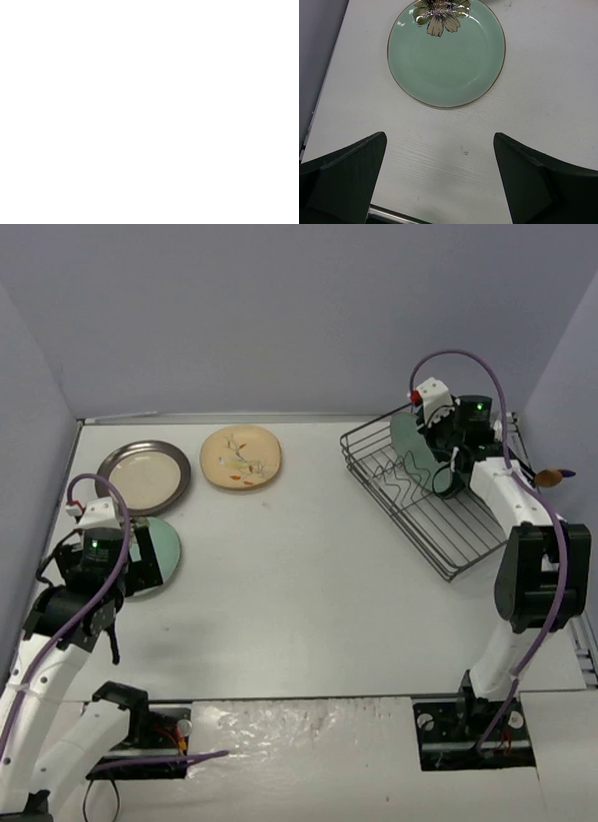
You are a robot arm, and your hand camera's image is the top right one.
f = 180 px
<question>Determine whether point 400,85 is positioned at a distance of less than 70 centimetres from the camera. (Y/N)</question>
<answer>Y</answer>
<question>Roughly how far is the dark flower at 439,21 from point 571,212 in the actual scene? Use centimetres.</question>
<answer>About 32.9 centimetres, straight-line.</answer>
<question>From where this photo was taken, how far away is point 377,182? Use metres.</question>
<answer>It's 0.324 metres away.</answer>
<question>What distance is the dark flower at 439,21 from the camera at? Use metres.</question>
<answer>0.318 metres from the camera.</answer>
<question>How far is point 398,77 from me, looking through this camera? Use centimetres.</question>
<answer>31.3 centimetres, roughly.</answer>
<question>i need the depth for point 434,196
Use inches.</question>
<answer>Its depth is about 12.6 inches.</answer>
